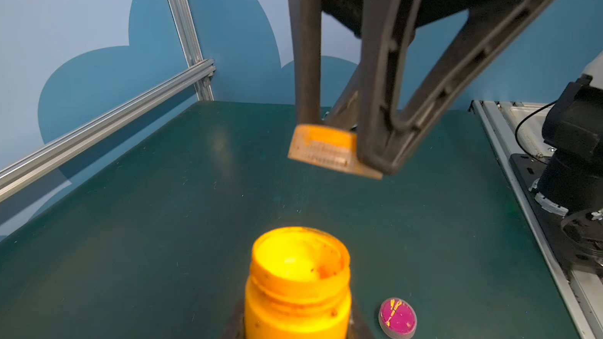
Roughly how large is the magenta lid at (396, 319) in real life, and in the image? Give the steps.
Physical span ≈ 3.5 cm
Opposite edges: (390, 337), (404, 301)
Apparent span = sqrt((404 - 390)^2 + (337 - 301)^2) = 39 px
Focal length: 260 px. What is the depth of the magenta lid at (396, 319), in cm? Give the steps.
Depth = focal length * physical span / apparent span = 260 * 3.5 / 39 = 23.3 cm
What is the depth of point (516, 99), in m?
0.55
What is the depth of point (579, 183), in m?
0.29
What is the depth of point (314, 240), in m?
0.07
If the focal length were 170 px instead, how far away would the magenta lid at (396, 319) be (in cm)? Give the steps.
Depth = focal length * physical span / apparent span = 170 * 3.5 / 39 = 15.3 cm
